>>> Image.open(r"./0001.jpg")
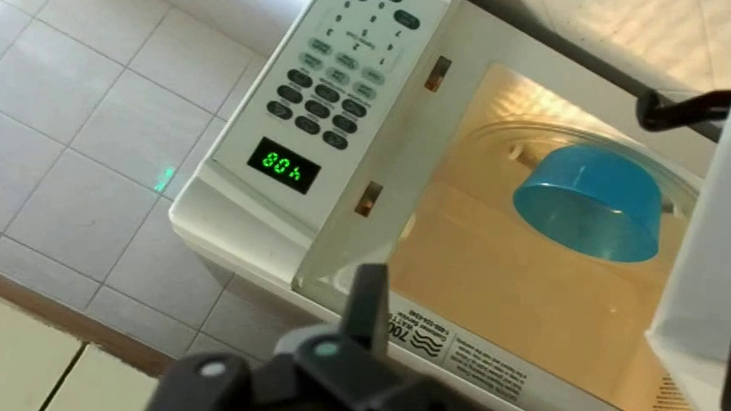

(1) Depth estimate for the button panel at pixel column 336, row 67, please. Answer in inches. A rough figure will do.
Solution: 16
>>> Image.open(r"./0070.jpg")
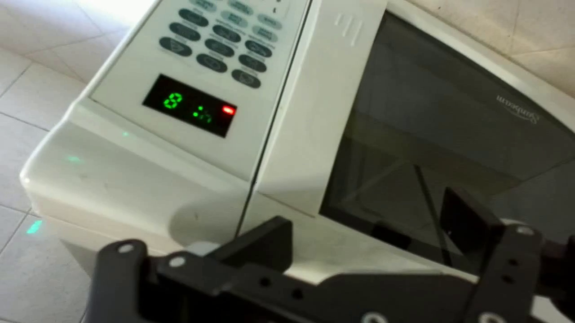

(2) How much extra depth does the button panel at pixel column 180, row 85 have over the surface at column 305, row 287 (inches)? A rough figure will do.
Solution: 3
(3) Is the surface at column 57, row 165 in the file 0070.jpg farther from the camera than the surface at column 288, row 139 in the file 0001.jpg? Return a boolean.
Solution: false
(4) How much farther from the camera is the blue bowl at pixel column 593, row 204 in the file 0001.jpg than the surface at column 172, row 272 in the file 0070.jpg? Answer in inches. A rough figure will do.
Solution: 14
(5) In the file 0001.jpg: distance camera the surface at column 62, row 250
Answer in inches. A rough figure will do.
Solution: 27
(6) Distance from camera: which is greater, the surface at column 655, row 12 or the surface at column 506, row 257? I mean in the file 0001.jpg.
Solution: surface at column 506, row 257
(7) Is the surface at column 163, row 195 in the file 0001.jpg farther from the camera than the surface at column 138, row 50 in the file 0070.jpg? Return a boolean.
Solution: true
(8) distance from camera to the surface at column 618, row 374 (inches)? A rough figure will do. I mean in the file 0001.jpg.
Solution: 24
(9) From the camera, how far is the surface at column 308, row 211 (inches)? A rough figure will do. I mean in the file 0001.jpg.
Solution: 15
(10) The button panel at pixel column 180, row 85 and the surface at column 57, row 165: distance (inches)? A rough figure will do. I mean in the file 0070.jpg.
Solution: 2
